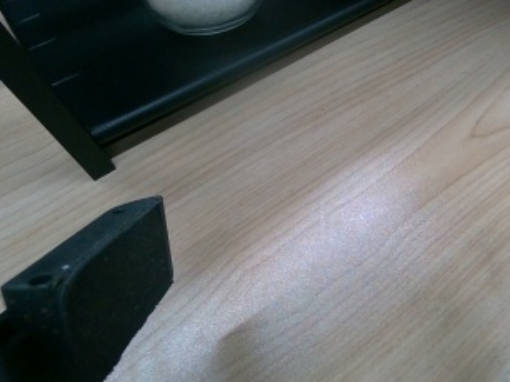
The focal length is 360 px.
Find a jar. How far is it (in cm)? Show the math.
Position in the image: (197, 10)
Edges: (152, 11), (254, 11)
Apparent span = 254 − 152 = 102 px
Real span ≈ 5.2 cm
Depth = focal length × real span ÷ apparent span = 360 × 5.2 ÷ 102 = 18.4 cm
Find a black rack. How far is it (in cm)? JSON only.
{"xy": [99, 69], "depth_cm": 18.0}
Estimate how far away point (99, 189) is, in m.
0.149
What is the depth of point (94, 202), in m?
0.145
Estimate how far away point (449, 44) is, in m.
0.190
